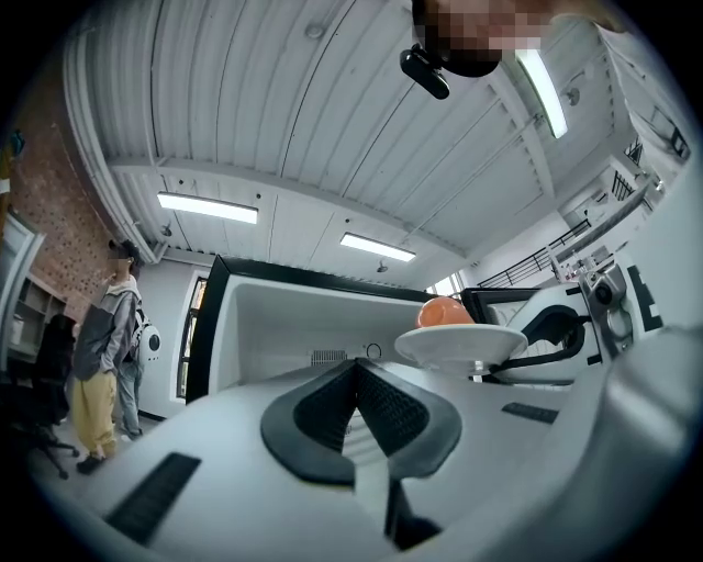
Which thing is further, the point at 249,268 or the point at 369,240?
the point at 369,240

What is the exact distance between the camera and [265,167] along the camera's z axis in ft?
4.554

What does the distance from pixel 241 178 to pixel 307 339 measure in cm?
174.7

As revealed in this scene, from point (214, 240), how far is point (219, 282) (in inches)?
119.29

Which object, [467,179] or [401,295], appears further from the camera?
[467,179]

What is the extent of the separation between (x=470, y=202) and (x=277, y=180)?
2.472 m

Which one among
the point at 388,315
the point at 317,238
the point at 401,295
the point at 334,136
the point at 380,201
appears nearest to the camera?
the point at 401,295

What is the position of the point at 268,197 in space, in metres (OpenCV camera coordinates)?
(-0.994, -0.985, 1.708)

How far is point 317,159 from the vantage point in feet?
4.627

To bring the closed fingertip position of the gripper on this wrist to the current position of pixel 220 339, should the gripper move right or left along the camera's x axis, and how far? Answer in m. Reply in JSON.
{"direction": "left", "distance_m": 0.126}

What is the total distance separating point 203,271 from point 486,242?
549.7 cm

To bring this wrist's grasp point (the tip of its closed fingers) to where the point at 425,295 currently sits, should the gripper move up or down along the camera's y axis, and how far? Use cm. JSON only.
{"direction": "up", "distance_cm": 2.5}

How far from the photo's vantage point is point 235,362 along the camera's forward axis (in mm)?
161

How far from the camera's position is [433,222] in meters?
2.276

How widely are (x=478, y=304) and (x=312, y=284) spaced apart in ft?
0.980

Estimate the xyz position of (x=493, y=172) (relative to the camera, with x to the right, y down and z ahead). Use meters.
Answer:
(1.758, -1.351, 1.480)

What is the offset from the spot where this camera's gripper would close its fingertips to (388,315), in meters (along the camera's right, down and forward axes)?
(0.055, 0.010, 0.181)

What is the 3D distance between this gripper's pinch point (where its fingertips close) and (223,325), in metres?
0.128

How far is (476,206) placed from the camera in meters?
1.989

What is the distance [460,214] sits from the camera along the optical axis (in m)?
2.132

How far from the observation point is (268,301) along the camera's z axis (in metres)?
0.193

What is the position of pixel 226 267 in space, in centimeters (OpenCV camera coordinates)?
(-13.4, -1.4, 15.2)

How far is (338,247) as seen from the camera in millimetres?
2699

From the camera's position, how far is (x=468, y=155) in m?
1.348

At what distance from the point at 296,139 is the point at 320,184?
540mm

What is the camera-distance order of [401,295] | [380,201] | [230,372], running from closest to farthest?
[230,372], [401,295], [380,201]

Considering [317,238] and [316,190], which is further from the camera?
[317,238]
